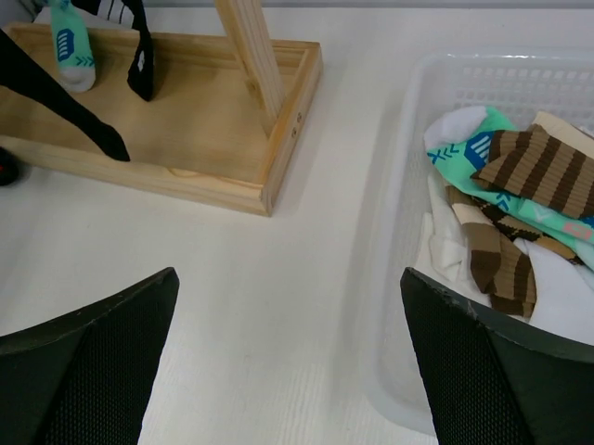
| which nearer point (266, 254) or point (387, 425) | Point (387, 425) |
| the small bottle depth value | Not in frame |
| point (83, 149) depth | 21.1 in |
